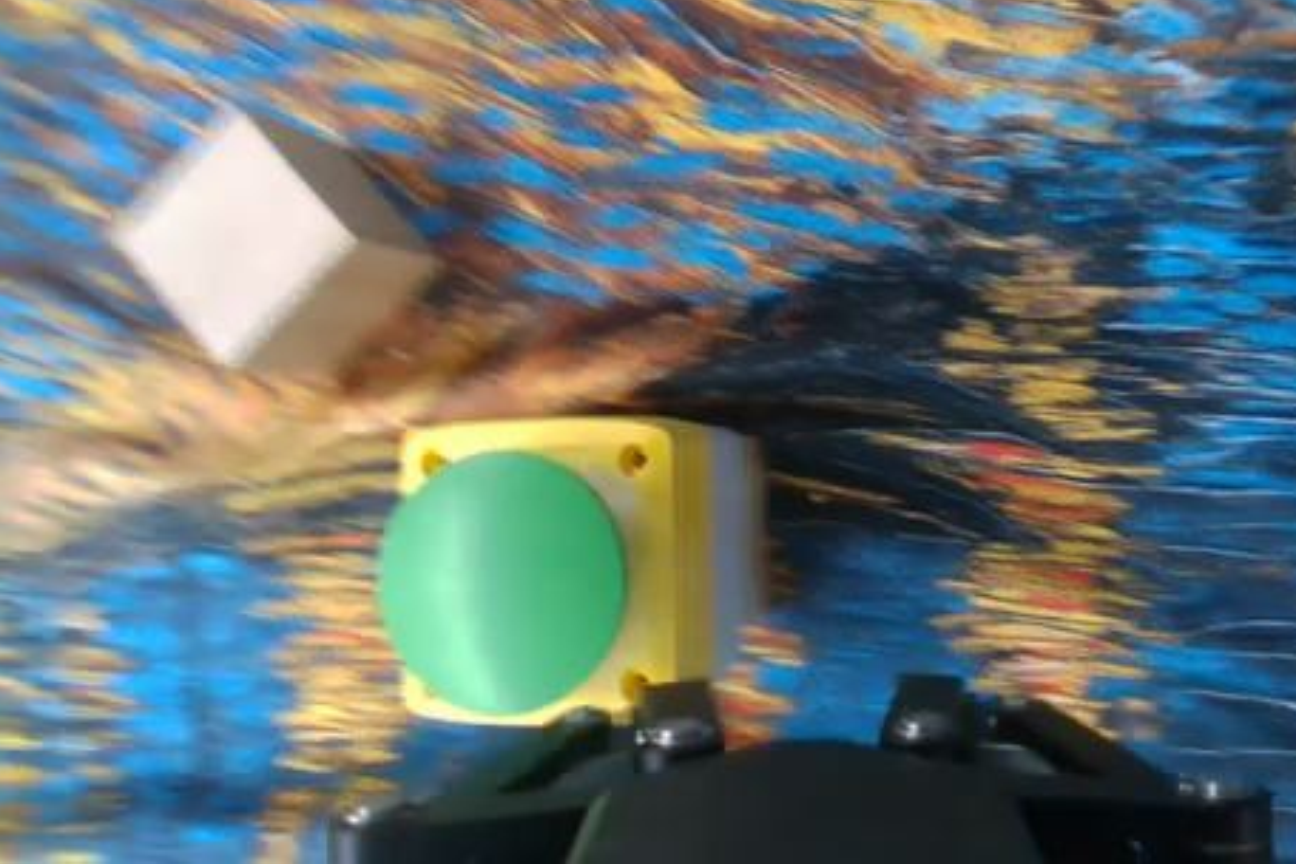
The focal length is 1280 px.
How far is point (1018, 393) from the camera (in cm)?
41.0
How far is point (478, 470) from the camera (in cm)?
29.8
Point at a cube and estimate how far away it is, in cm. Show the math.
Position in the image: (268, 245)
Endpoints: (179, 155), (364, 340)
Apparent span = sqrt((364 - 179)**2 + (340 - 155)**2) = 262 px
True span ~ 8.3 cm
Distance = focal length * true span / apparent span = 1280 * 8.3 / 262 = 40.5 cm
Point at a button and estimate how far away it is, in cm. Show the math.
Position in the image: (501, 572)
Endpoints: (462, 462), (542, 702)
Apparent span = sqrt((542 - 462)**2 + (702 - 462)**2) = 253 px
True span ~ 5.8 cm
Distance = focal length * true span / apparent span = 1280 * 5.8 / 253 = 29.3 cm
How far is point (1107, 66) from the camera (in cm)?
41.6
